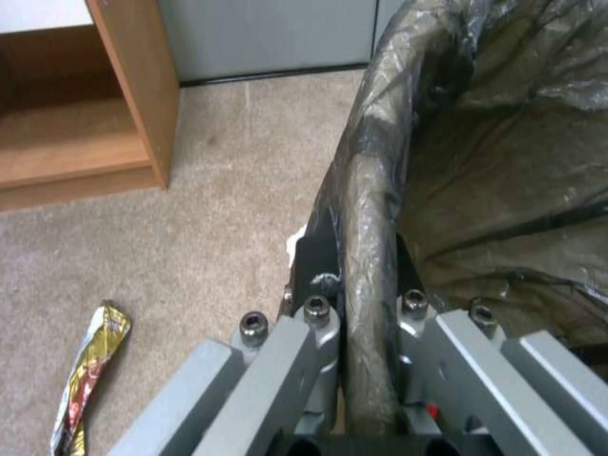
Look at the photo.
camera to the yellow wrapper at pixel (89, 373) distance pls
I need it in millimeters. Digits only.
444
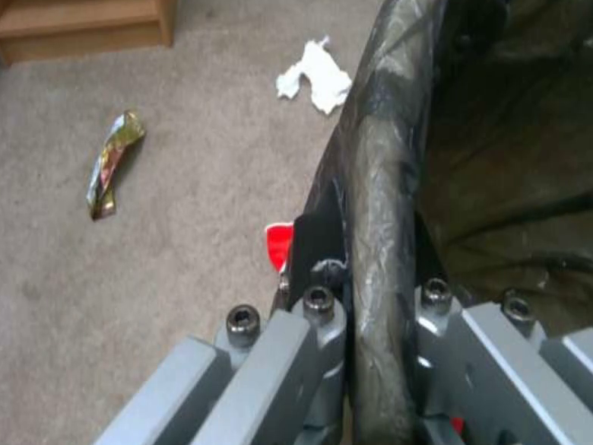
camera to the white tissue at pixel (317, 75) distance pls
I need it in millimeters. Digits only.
798
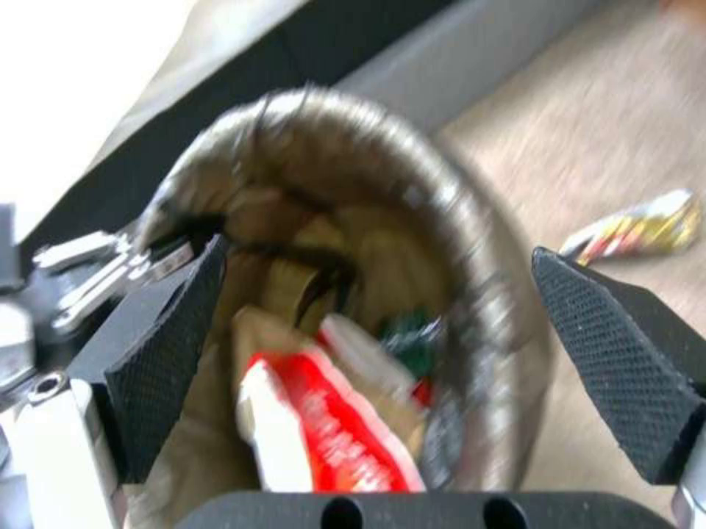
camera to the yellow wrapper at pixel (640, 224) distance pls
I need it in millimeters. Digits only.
504
